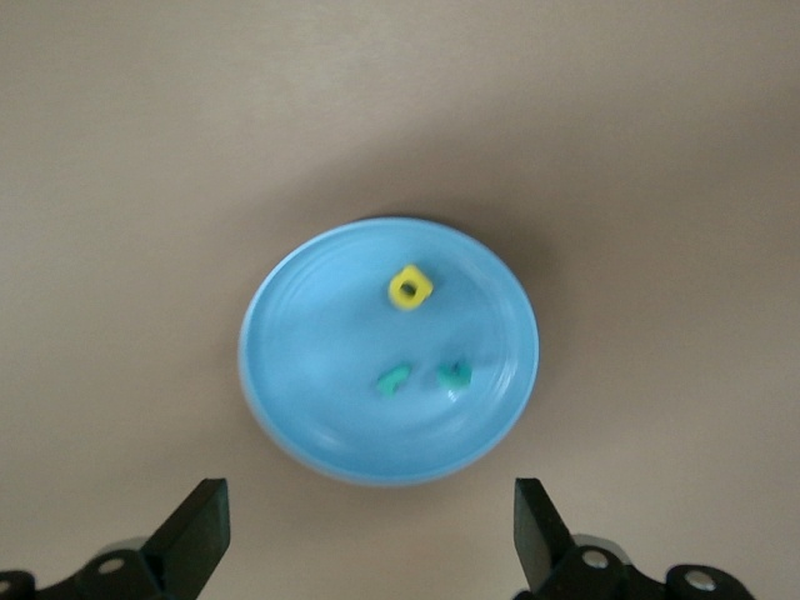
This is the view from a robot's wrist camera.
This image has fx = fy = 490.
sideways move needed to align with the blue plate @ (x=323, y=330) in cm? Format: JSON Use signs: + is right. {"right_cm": -4.5}
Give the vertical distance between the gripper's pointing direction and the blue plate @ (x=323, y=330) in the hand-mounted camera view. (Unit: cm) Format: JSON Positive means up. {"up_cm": 3.0}
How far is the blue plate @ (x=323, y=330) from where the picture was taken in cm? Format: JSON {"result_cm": 33.2}
